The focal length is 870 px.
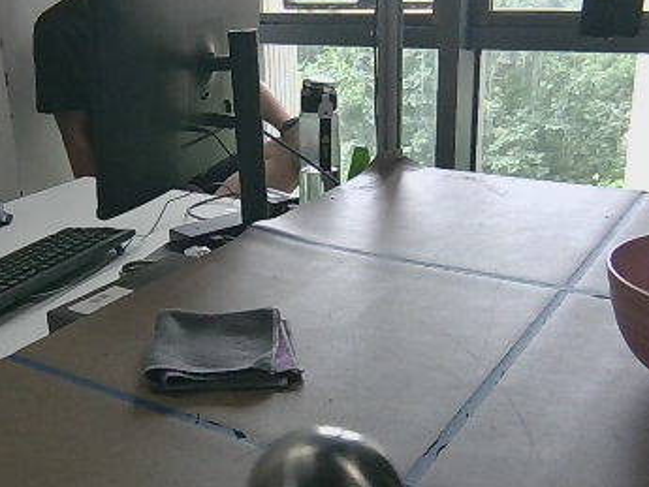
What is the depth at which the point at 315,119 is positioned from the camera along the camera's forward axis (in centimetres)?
142.7

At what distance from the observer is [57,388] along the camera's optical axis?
0.730m

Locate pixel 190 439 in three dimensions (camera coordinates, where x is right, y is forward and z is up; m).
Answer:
(-0.101, 0.652, -0.148)

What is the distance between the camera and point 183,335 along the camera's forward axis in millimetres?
794

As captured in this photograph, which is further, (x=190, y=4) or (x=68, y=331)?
(x=190, y=4)

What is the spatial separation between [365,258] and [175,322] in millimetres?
286

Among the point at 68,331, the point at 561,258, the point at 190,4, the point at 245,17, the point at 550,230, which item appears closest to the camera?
the point at 68,331

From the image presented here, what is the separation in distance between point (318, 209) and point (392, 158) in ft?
0.782

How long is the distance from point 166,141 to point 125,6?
0.201 m

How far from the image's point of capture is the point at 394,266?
998mm

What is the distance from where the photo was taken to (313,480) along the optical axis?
12.8 cm

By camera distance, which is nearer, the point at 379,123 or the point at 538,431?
the point at 538,431

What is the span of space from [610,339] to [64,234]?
875 mm

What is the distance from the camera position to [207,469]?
2.016 ft

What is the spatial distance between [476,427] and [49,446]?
1.056 ft

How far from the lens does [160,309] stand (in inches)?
35.02

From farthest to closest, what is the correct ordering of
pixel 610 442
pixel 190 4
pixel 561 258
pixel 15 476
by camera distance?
pixel 190 4 → pixel 561 258 → pixel 610 442 → pixel 15 476

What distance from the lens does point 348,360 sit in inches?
30.56

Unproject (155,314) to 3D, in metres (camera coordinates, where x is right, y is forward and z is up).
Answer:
(-0.171, 0.874, -0.072)

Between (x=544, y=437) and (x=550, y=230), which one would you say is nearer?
(x=544, y=437)

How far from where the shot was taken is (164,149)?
3.884 ft

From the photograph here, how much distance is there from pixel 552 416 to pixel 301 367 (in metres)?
0.203

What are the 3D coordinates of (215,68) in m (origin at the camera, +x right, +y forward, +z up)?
(-0.161, 1.285, 0.258)
